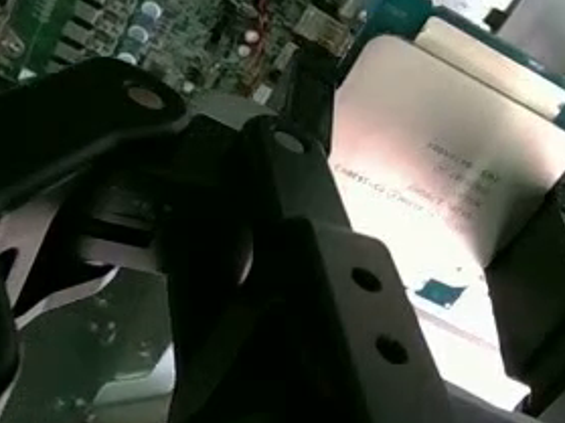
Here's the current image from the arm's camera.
The cpu near (x=442, y=148) has a depth from the camera of 141 mm.
The z-distance from the camera to point (x=329, y=387) is 76 mm.
The depth offset of point (x=497, y=247) relative to point (x=369, y=280) is 60 mm.
